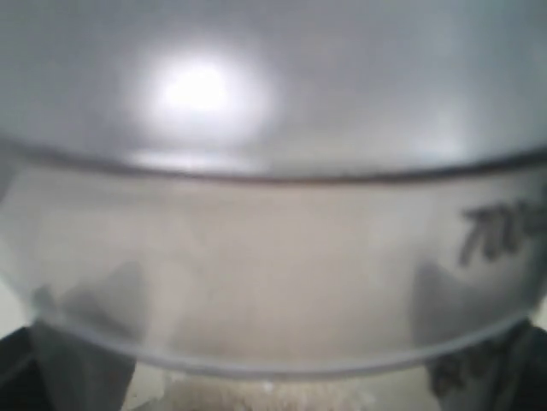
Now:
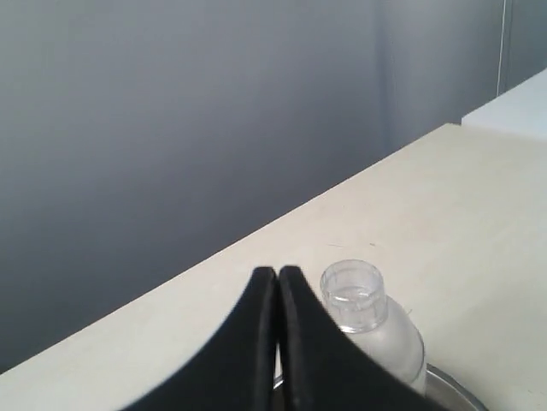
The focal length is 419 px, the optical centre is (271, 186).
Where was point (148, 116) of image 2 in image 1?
out of view
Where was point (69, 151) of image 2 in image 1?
out of view
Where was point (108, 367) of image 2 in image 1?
out of view
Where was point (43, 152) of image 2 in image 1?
out of view
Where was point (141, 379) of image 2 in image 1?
out of view
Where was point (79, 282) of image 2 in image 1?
out of view
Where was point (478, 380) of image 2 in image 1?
out of view
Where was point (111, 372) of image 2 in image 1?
out of view
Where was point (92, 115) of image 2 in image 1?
out of view
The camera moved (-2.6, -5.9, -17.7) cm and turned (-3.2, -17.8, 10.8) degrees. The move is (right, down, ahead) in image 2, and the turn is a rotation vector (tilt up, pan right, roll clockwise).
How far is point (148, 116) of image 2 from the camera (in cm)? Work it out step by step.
In image 1: out of view, so can't triangulate
Depth ≈ 89.4 cm
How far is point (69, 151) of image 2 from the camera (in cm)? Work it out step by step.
In image 1: out of view, so can't triangulate
Depth ≈ 82.0 cm
